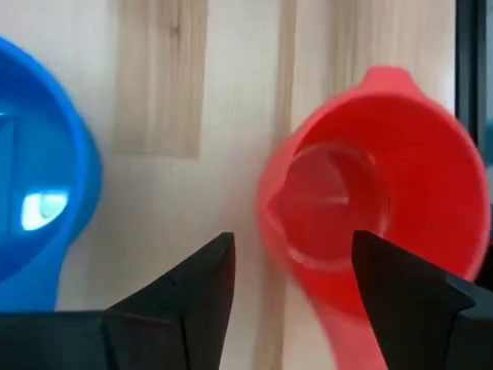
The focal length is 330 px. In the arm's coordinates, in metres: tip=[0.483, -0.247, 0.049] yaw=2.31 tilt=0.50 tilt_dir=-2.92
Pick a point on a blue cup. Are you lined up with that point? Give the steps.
Blue cup: pixel (16, 163)
Where the gripper would land: (293, 246)
Error right in the picture ≈ -0.101 m
Error up in the picture ≈ 0.032 m
Picture right, in the arm's axes = (cos(yaw), sin(yaw)) = (cos(2.31), sin(2.31)) = (-0.674, 0.739)
Picture up, in the arm's axes = (-sin(yaw), cos(yaw)) = (-0.739, -0.674)
Move = error right × picture right + error up × picture up = -0.101 × (-0.674, 0.739) + 0.032 × (-0.739, -0.674) = (0.044, -0.096) m
Target = tip + move = (0.483, -0.247) + (0.044, -0.096) = (0.527, -0.343) m
Distance to move = √(0.044² + (-0.096)²) = 0.106 m
Lined up (within 0.02 m)? 0.106 ≥ 0.02, so no
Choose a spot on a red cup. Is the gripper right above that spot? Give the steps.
Red cup: pixel (377, 171)
Where the gripper would land: (293, 246)
Error right in the picture ≈ 0.058 m
Error up in the picture ≈ 0.032 m
Picture right, in the arm's axes = (cos(yaw), sin(yaw)) = (cos(2.31), sin(2.31)) = (-0.674, 0.739)
Picture up, in the arm's axes = (-sin(yaw), cos(yaw)) = (-0.739, -0.674)
Move = error right × picture right + error up × picture up = 0.058 × (-0.674, 0.739) + 0.032 × (-0.739, -0.674) = (-0.063, 0.021) m
Target = tip + move = (0.483, -0.247) + (-0.063, 0.021) = (0.420, -0.226) m
Distance to move = √((-0.063)² + 0.021²) = 0.066 m
Lined up (within 0.02 m)? 0.066 ≥ 0.02, so no
